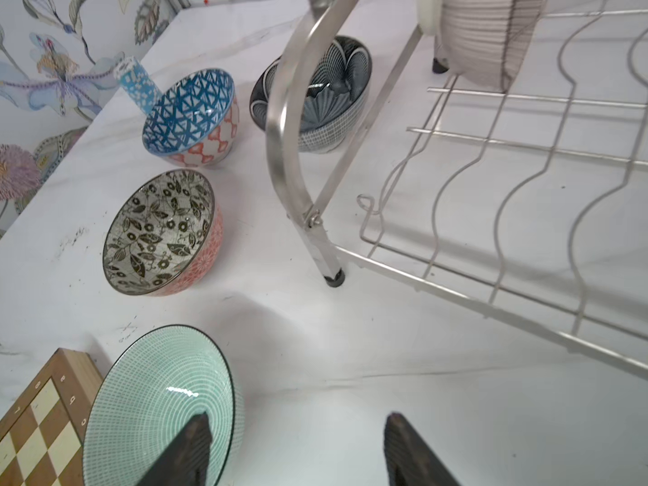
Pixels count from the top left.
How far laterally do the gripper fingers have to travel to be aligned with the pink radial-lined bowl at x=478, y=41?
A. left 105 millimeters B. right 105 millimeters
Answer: B. right 105 millimeters
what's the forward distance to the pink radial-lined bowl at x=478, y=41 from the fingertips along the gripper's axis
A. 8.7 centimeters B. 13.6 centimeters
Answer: B. 13.6 centimeters
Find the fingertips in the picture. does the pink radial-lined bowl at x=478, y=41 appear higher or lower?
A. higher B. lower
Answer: A. higher
